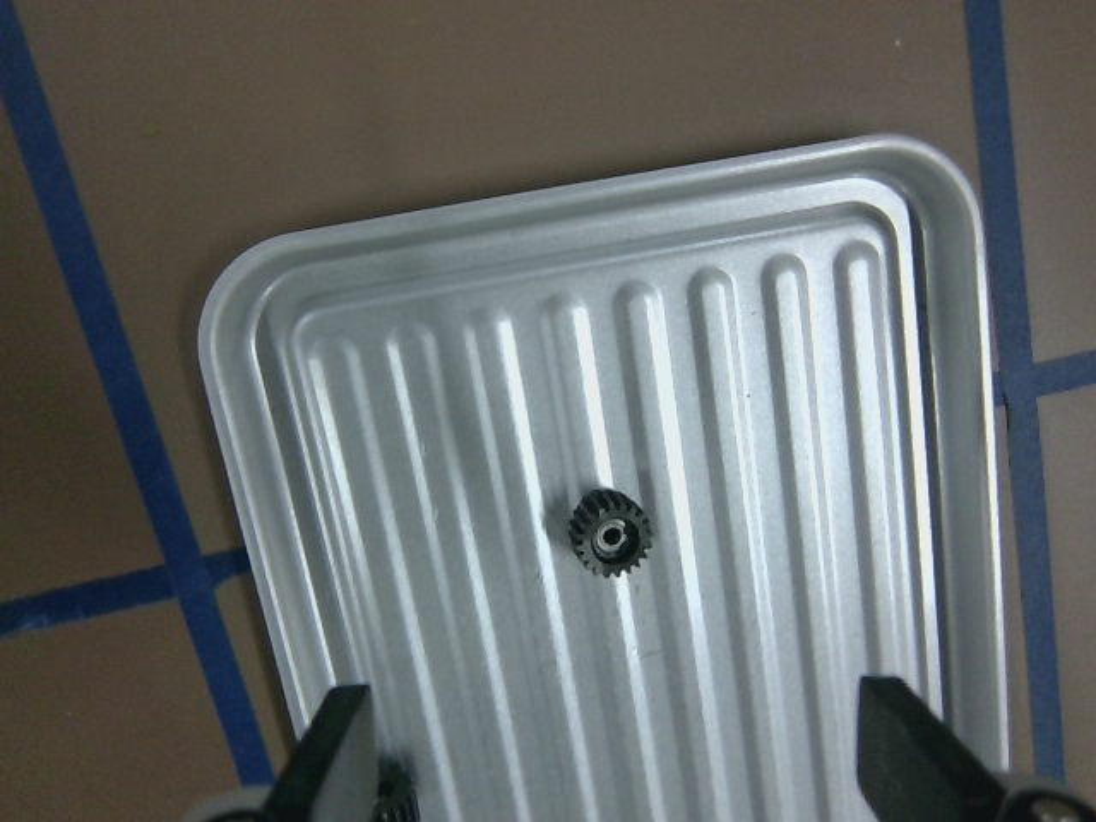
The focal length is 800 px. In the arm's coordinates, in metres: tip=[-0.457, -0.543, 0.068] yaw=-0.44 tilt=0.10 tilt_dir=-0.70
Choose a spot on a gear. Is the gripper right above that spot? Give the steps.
Gear: at (610, 526)
Going straight down, the gripper lands at: (571, 581)
Offset right in the image: about 0.010 m
Offset up in the image: about 0.018 m
Image right, in the arm's axes = (cos(yaw), sin(yaw)) = (cos(-0.44), sin(-0.44)) = (0.905, -0.426)
Image up, in the arm's axes = (-sin(yaw), cos(yaw)) = (0.426, 0.905)
Move = offset right * image right + offset up * image up = 0.010 * (0.905, -0.426) + 0.018 * (0.426, 0.905) = (0.017, 0.012) m
New position = tip + move = (-0.457, -0.543) + (0.017, 0.012) = (-0.440, -0.531) m
Length of the move = sqrt(0.017^2 + 0.012^2) = 0.021 m
Lined up (within 0.02 m)? 0.021 >= 0.02, so no
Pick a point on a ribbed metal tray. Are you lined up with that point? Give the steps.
Ribbed metal tray: at (744, 343)
Going straight down, the gripper lands at: (571, 581)
Offset right in the image: about 0.048 m
Offset up in the image: about 0.067 m
Image right, in the arm's axes = (cos(yaw), sin(yaw)) = (cos(-0.44), sin(-0.44)) = (0.905, -0.426)
Image up, in the arm's axes = (-sin(yaw), cos(yaw)) = (0.426, 0.905)
Move = offset right * image right + offset up * image up = 0.048 * (0.905, -0.426) + 0.067 * (0.426, 0.905) = (0.072, 0.040) m
New position = tip + move = (-0.457, -0.543) + (0.072, 0.040) = (-0.385, -0.503) m
Length of the move = sqrt(0.072^2 + 0.040^2) = 0.082 m
Lined up (within 0.02 m)? 0.082 >= 0.02, so no
